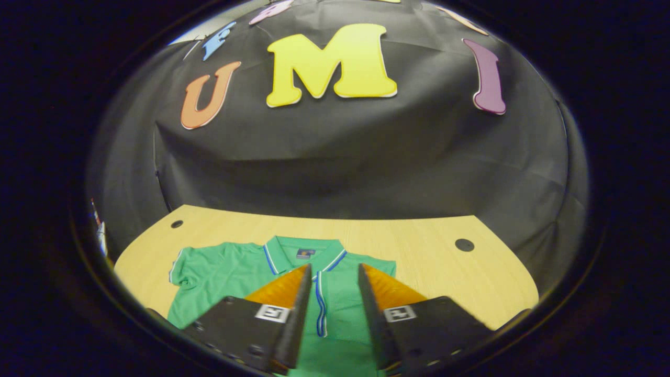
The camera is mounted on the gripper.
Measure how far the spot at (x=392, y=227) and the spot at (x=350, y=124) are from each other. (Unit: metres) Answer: 0.321 m
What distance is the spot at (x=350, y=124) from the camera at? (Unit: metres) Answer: 0.374 m
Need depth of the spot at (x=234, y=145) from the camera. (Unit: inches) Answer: 17.3 in
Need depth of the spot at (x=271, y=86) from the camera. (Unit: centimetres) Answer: 35.7 cm
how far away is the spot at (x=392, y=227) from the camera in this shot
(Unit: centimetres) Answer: 42.7 cm
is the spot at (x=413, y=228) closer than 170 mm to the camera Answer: Nope
